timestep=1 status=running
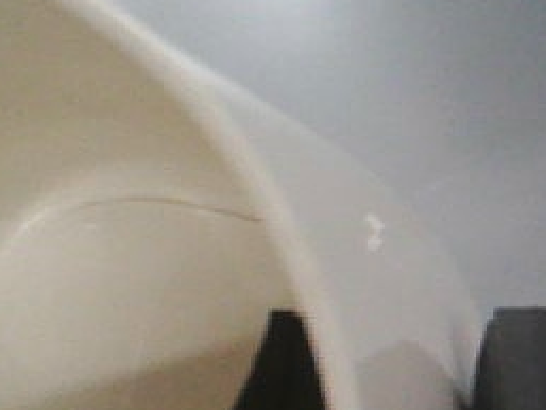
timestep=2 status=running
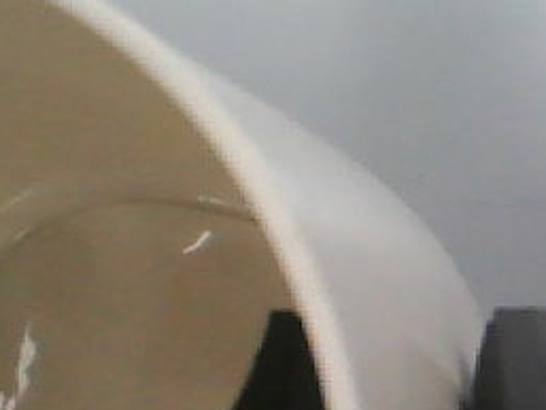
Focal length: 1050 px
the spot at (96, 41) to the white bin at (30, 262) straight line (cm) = 6.7
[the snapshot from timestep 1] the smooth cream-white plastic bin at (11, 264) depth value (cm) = 17.2
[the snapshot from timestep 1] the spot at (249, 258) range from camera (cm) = 16.0
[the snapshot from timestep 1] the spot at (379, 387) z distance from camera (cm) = 8.9
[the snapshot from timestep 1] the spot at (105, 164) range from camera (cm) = 16.2
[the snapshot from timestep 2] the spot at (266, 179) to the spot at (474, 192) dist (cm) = 147.4
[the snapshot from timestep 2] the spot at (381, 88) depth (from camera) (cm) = 174.2
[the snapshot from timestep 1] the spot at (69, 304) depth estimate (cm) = 17.0
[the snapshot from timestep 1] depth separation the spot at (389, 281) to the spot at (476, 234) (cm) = 133.5
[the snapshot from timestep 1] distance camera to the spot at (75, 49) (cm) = 13.5
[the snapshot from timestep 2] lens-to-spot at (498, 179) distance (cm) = 154.4
